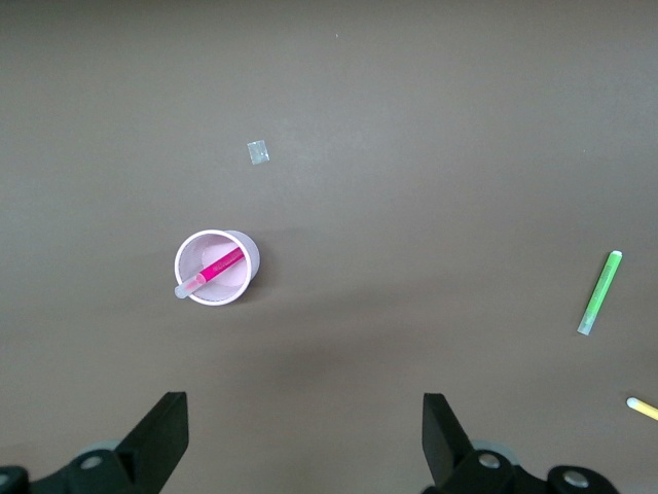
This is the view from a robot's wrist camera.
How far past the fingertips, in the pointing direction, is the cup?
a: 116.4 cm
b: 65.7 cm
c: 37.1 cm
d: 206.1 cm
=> c
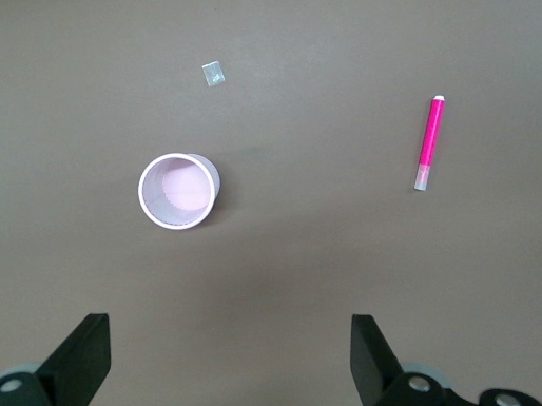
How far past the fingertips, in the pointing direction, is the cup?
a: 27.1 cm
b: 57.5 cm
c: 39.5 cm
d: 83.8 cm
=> c
